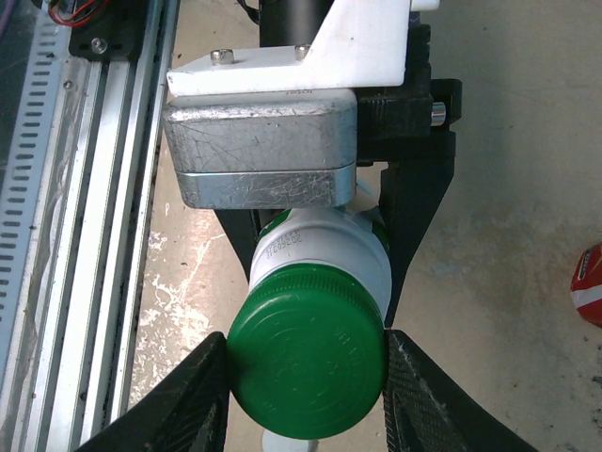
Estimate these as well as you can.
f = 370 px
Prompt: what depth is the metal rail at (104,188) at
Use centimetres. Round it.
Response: Approximately 34cm.

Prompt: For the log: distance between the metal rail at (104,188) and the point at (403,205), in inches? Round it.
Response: Roughly 12in.

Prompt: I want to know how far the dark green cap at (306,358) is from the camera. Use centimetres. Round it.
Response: 9cm or so.

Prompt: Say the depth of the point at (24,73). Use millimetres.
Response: 372mm, roughly.

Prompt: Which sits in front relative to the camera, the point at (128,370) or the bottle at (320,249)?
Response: The bottle at (320,249) sits closer.

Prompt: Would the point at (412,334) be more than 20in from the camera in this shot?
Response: no

